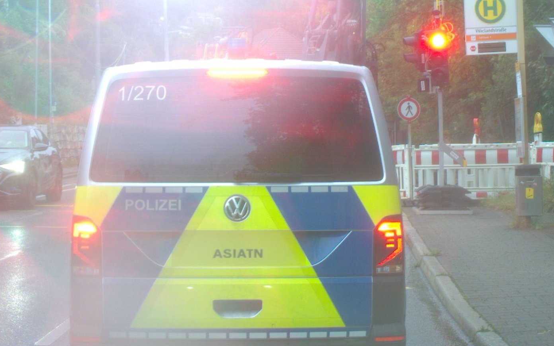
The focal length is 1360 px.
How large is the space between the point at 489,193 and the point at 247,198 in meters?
17.5

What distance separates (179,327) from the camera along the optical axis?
698 centimetres

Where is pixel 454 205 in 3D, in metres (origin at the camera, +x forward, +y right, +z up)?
(22.30, 2.90, -0.52)

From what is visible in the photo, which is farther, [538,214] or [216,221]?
[538,214]

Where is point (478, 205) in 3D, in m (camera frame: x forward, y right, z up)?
(22.24, 3.28, -0.53)

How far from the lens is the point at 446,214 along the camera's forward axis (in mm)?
22207

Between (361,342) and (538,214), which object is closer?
(361,342)

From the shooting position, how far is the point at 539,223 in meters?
19.1

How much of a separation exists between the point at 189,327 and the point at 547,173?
12903 mm

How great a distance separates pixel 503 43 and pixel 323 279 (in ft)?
41.7

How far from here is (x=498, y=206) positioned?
23749 mm

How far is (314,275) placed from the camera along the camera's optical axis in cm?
701

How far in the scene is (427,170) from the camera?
24.2m

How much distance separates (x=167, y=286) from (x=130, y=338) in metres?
0.33

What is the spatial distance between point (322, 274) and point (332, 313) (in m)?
0.21

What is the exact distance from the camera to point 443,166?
80.0ft

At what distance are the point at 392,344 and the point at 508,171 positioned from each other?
17.5 m

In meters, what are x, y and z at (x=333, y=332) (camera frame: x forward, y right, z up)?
(7.00, 0.29, -0.81)

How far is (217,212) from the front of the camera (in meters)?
7.00

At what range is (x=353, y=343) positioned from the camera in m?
7.05

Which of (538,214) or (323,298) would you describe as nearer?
(323,298)
